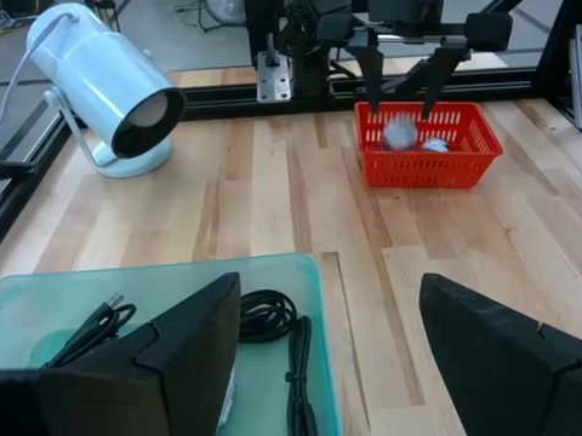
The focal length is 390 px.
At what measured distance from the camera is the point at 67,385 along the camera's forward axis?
0.121ft

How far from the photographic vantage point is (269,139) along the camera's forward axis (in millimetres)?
685

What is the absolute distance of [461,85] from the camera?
731mm

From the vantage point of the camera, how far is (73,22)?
49.7 cm

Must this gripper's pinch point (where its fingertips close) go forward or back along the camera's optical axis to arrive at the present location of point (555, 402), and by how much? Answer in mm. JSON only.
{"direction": "back", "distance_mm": 51}

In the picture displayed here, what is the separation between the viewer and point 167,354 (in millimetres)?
62

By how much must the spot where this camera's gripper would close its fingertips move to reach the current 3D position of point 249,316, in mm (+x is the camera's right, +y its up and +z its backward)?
(-52, -75, -267)

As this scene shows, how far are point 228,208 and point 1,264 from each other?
0.939 feet

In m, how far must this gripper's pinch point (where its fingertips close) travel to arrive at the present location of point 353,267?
0.35

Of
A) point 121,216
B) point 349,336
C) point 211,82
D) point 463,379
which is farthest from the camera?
point 211,82

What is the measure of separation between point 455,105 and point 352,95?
19.8 centimetres

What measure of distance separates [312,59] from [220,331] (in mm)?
605

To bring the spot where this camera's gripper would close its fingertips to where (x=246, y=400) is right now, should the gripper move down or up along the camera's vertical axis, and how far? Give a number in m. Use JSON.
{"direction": "down", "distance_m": 0.141}

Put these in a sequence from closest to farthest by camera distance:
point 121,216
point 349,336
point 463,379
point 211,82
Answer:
point 463,379, point 349,336, point 121,216, point 211,82

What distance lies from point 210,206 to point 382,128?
0.884ft

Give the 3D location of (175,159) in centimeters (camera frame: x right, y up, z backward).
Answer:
(-19.2, 9.7, -65.4)

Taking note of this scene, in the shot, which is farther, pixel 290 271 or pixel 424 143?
pixel 424 143

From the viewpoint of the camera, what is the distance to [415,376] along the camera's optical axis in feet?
1.15

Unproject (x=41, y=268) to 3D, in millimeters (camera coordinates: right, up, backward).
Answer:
(-303, -61, -476)

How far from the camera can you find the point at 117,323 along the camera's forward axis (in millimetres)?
376

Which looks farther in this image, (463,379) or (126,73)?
(126,73)

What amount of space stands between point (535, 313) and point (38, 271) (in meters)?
0.56

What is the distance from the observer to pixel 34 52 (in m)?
0.51

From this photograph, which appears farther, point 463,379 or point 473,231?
point 473,231

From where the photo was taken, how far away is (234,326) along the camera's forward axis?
3.78 inches

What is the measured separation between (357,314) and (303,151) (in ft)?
1.06

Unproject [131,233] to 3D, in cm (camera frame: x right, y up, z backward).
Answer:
(-21.0, -2.0, -51.9)
